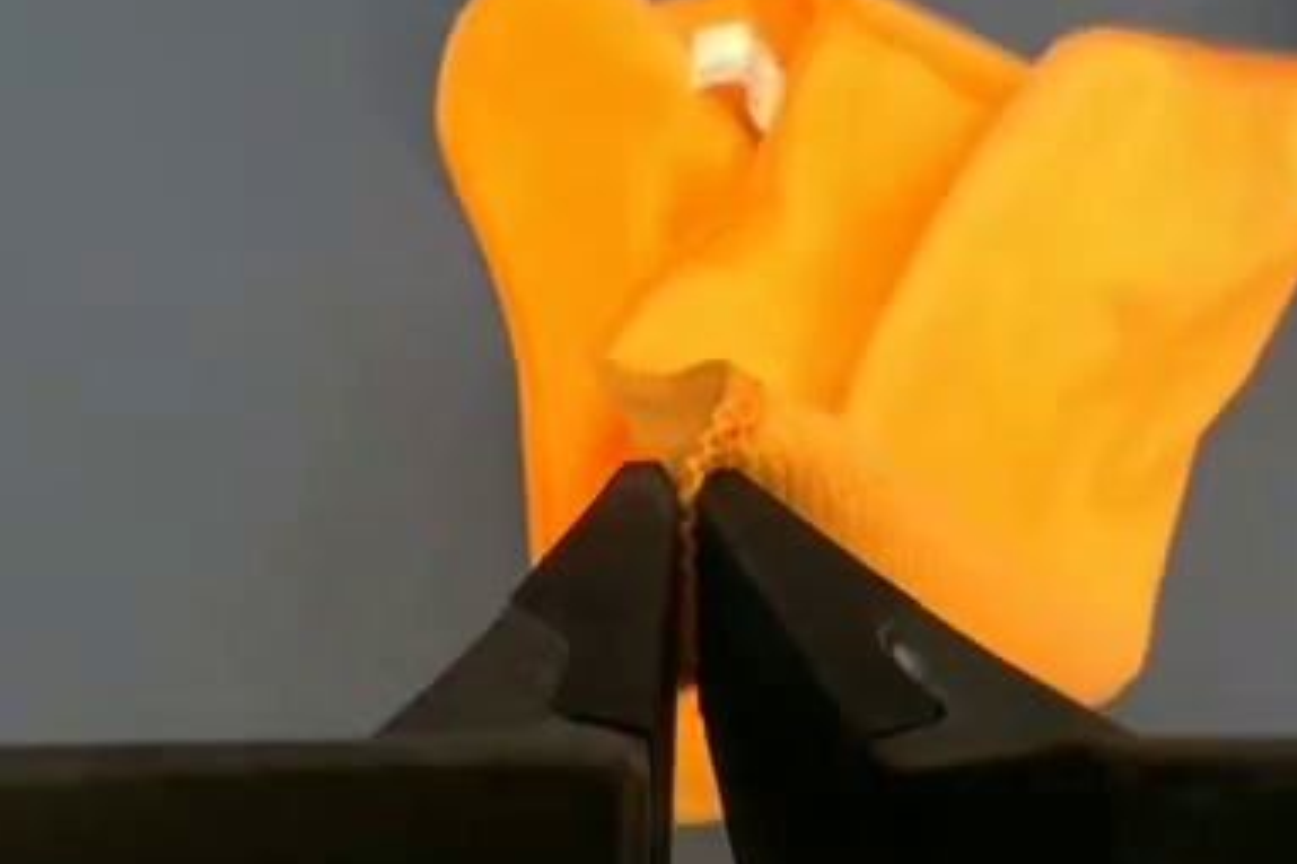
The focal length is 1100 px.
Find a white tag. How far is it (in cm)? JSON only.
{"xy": [729, 59], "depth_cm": 29.5}
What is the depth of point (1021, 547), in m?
0.26
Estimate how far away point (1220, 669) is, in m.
0.29
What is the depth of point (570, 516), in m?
0.28
